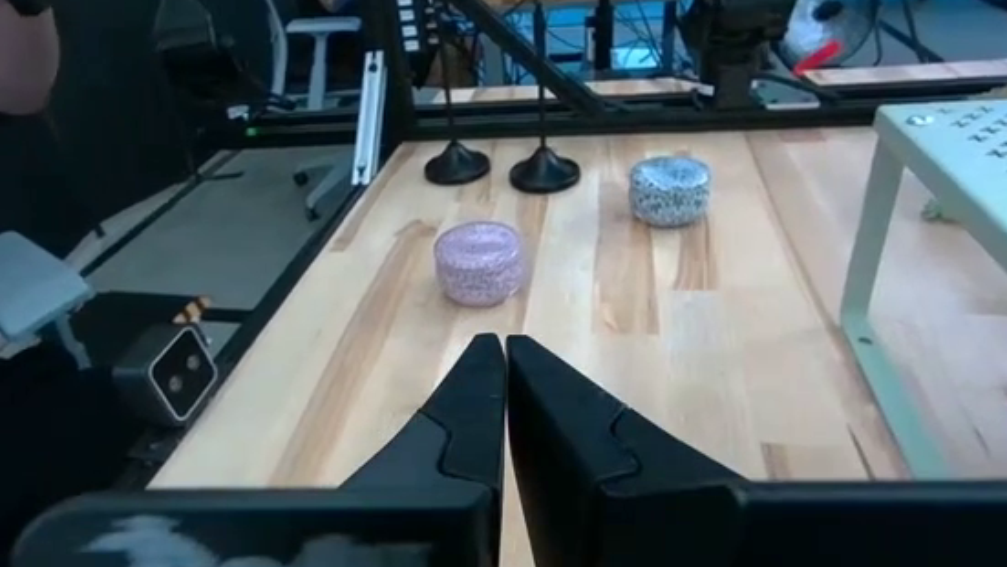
**Please work out how wide the lavender holder at column 479, row 247 is. In mm, please. A rough figure will do. Leave out the unit.**
59

**As seen in the photo, which lies farther from the camera: the black candle stick holder at column 547, row 174 or the lavender holder at column 479, row 247?**
black candle stick holder

